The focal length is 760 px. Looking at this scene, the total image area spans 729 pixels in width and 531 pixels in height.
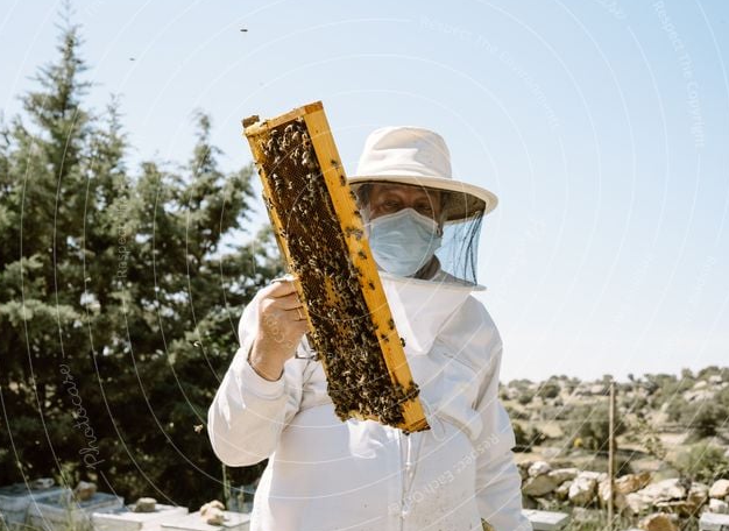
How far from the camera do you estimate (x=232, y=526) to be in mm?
4033

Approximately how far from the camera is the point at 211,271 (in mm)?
6141

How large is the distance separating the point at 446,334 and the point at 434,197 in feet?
1.42

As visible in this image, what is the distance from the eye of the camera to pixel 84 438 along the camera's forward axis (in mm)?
5521

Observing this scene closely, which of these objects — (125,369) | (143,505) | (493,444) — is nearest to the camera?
(493,444)

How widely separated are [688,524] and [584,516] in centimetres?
64

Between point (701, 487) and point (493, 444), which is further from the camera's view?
point (701, 487)

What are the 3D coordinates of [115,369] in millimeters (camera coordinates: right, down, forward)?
(-1830, 767, 5614)

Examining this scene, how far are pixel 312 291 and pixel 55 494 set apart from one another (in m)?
3.77

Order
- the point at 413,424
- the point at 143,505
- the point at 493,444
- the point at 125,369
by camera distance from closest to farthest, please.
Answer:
the point at 413,424 < the point at 493,444 < the point at 143,505 < the point at 125,369

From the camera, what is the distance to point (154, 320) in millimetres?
5766

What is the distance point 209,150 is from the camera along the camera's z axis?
588 centimetres

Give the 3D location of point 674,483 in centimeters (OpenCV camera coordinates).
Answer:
(207, 146, 511)

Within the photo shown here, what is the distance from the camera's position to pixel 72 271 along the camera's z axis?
5.59 meters

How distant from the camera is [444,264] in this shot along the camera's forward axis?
2390mm

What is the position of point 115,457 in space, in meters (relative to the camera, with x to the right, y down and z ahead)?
(-1.85, 1.43, 5.67)

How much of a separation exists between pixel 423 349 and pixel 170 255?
4193 millimetres

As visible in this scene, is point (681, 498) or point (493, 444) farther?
point (681, 498)

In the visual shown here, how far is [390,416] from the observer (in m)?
1.90

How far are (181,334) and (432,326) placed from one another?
4.04 metres

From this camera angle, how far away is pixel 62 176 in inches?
209

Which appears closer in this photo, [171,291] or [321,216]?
[321,216]

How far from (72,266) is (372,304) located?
4.34 metres
